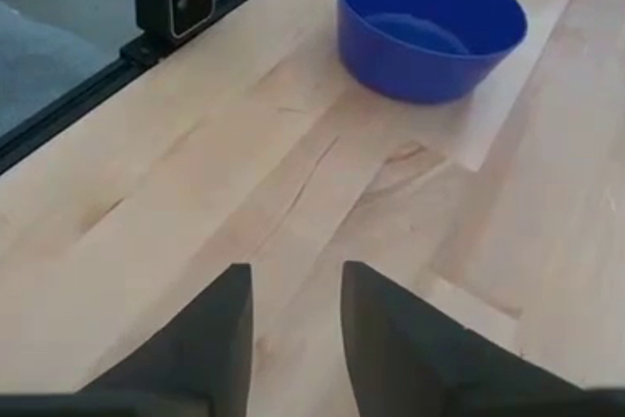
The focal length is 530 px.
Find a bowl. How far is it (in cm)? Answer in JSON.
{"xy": [430, 18], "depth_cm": 37.7}
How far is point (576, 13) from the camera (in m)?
0.427
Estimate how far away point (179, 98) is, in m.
0.309
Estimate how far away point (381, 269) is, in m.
0.249
